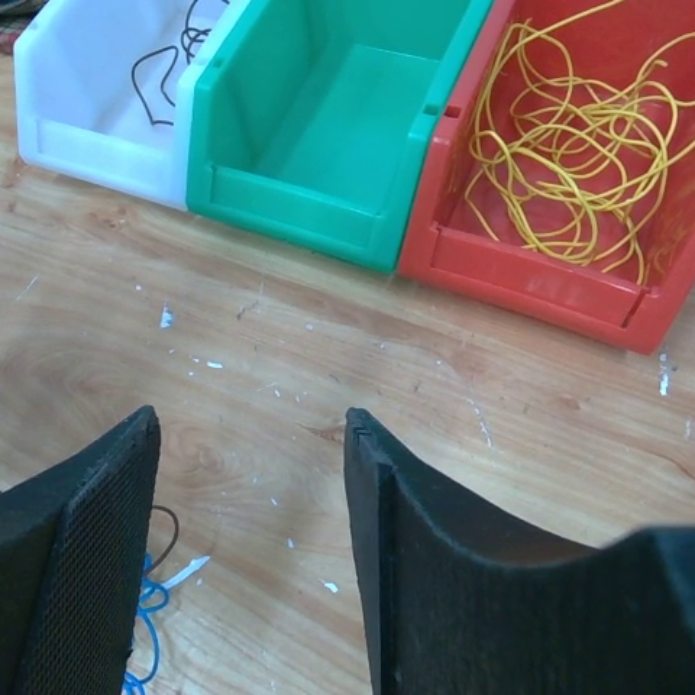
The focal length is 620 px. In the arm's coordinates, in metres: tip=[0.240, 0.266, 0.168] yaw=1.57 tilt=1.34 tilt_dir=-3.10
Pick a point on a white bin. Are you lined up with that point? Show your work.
White bin: pixel (90, 136)
Going straight down, the gripper lands at: (320, 538)
Error right in the image ≈ -0.120 m
Error up in the image ≈ 0.215 m
Image right, in the arm's axes = (cos(yaw), sin(yaw)) = (cos(1.57), sin(1.57)) = (0.001, 1.000)
Image up, in the arm's axes = (-sin(yaw), cos(yaw)) = (-1.000, 0.001)
Move = error right × image right + error up × image up = -0.120 × (0.001, 1.000) + 0.215 × (-1.000, 0.001) = (-0.215, -0.120) m
New position = tip + move = (0.240, 0.266) + (-0.215, -0.120) = (0.025, 0.146) m
Distance to move = √((-0.215)² + (-0.120)²) = 0.246 m
Lined up (within 0.02 m)? 0.246 ≥ 0.02, so no
